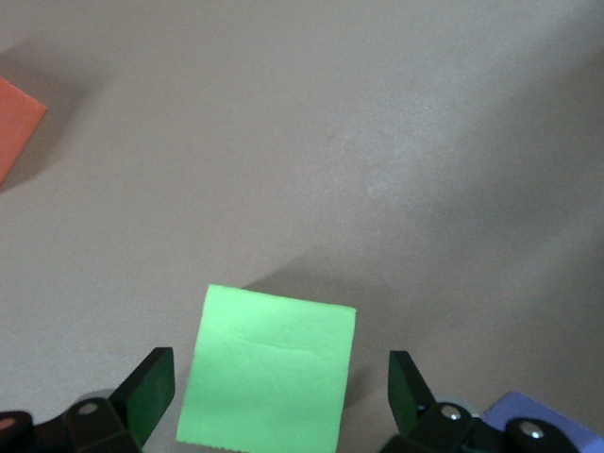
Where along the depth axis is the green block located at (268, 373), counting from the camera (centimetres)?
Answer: 13.9 cm
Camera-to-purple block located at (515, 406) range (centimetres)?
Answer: 18.2 cm
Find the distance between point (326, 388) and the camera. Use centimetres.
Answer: 13.8 cm
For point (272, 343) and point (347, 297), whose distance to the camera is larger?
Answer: point (347, 297)
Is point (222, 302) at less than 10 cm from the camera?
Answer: nope
